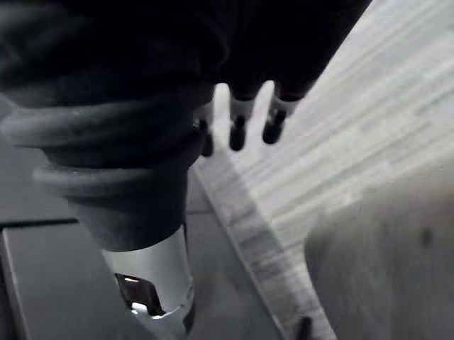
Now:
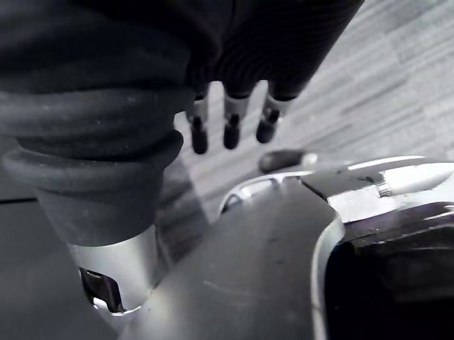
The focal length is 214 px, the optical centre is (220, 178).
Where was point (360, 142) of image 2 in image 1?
[445, 140]
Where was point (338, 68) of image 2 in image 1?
[403, 69]
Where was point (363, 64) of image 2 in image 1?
[431, 61]
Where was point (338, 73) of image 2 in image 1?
[405, 74]
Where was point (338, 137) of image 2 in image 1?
[418, 137]
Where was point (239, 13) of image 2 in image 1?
on the gripper
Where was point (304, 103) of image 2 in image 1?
[371, 109]
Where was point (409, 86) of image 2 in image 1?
out of view
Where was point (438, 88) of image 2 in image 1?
out of view
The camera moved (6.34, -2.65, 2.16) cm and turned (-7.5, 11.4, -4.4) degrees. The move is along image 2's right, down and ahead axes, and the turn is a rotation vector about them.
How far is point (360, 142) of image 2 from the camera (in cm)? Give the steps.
Same point in image 1: (445, 140)
Lens distortion: too large to triangulate
Depth by eye ≈ 49.5 cm
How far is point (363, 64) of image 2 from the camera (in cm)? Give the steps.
Same point in image 1: (431, 61)
Lens distortion: too large to triangulate
Depth by eye ≈ 49.3 cm
